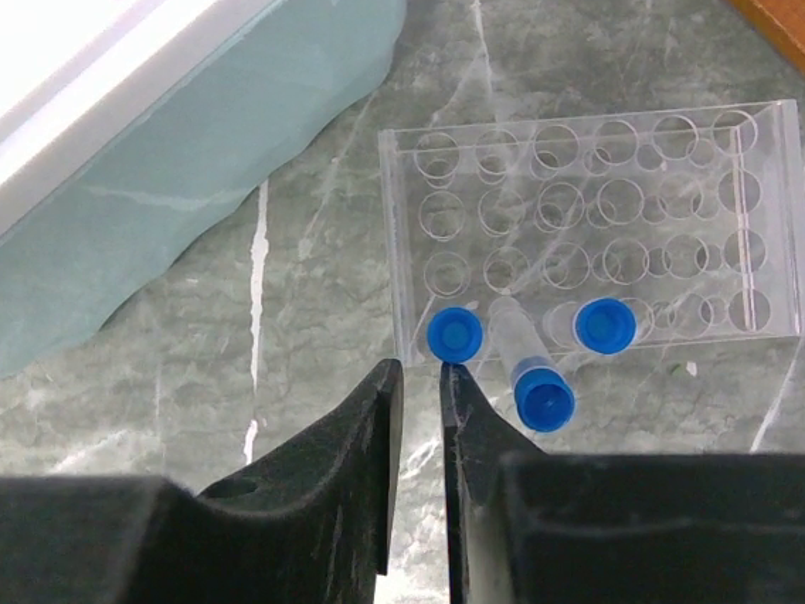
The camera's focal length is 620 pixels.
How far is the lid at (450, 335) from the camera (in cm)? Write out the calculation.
Actual span ~ 1.3 cm
Endpoints: (427, 335), (482, 335)
Span in pixels = 482 - 427 = 55 px
Distance from the camera = focal length * actual span / span in pixels = 620 * 1.3 / 55 = 14.7 cm
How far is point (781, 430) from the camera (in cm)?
22.6
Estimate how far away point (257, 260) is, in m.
0.227
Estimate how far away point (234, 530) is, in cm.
4.3
